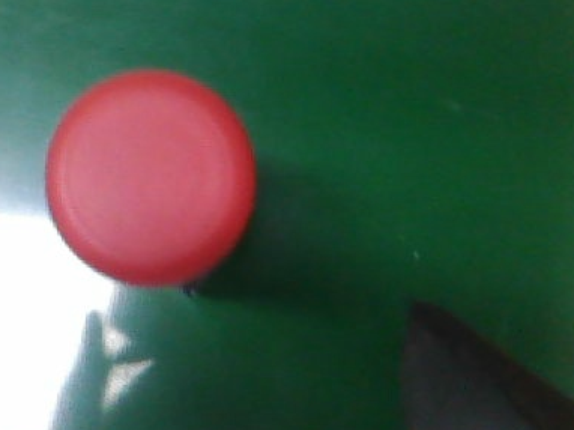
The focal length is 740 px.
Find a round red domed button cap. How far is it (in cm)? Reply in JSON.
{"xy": [149, 154], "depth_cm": 11.9}
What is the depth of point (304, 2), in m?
0.212
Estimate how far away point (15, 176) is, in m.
0.206
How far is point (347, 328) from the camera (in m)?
0.198
